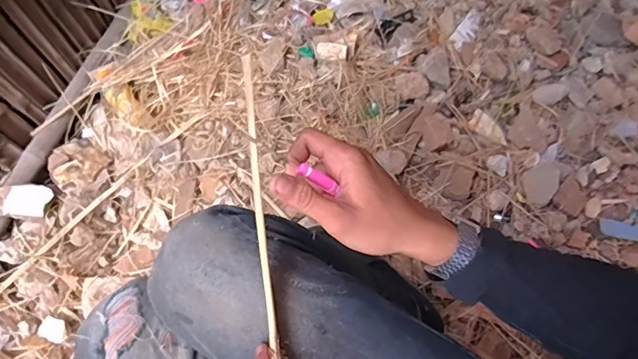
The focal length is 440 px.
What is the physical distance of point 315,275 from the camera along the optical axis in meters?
0.40

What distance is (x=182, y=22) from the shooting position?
1039mm

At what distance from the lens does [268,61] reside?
1.00 m

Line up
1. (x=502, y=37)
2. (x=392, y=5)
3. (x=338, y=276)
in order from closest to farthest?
(x=338, y=276)
(x=502, y=37)
(x=392, y=5)

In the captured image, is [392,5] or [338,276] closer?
[338,276]

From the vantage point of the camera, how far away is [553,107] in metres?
0.94

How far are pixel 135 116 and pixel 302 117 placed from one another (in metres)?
0.37

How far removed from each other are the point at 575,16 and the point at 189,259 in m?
1.05

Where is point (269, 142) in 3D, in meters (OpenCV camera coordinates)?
(-0.108, -0.081, 0.965)

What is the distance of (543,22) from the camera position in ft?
3.49

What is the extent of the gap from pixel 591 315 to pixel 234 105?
814 mm

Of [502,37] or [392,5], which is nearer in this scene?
[502,37]

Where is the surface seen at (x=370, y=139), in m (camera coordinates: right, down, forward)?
(0.112, -0.085, 0.956)

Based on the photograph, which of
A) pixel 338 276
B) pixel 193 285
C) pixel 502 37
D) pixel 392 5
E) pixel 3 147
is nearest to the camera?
pixel 193 285

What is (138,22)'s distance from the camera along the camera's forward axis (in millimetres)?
1063

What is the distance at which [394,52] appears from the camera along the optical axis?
3.479 feet

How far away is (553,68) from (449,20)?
0.26 m

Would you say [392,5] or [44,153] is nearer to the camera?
[44,153]

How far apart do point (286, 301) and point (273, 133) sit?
2.079 feet

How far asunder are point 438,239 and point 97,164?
838mm

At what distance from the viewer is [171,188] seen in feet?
3.10

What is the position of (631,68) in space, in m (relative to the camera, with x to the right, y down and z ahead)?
(0.666, -0.238, 0.946)

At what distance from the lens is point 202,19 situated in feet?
3.42
